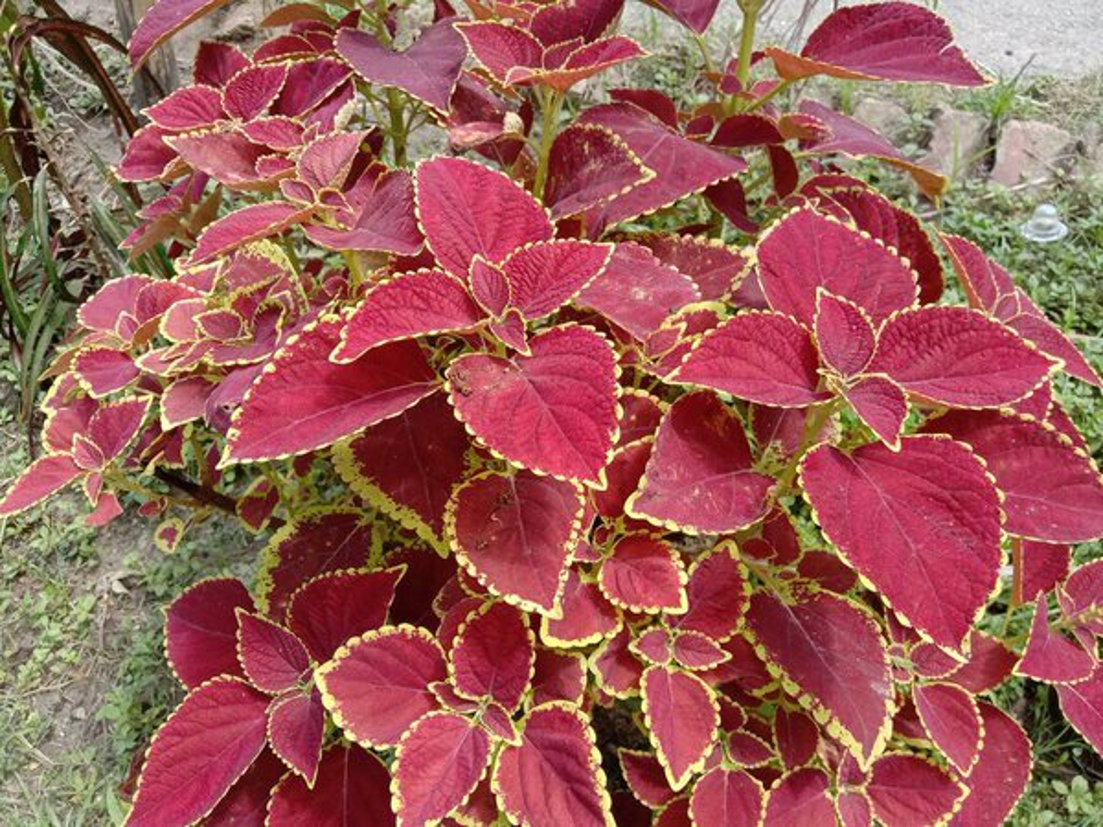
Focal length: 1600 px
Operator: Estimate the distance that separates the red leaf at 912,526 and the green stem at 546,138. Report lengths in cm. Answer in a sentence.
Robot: The green stem at 546,138 lies at a distance from the red leaf at 912,526 of about 30.7 cm.
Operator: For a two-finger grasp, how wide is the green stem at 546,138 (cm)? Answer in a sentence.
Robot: From the image, the width of the green stem at 546,138 is estimated at 0.7 cm.
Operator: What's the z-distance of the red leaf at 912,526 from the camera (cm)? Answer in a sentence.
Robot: Seen from the camera, the red leaf at 912,526 lies at a depth of 72.8 cm.
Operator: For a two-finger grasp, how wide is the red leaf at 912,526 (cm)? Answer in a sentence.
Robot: The estimated width of the red leaf at 912,526 is 7.3 cm.
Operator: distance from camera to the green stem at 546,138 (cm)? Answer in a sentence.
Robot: The green stem at 546,138 appears at a camera distance of 88.6 cm.
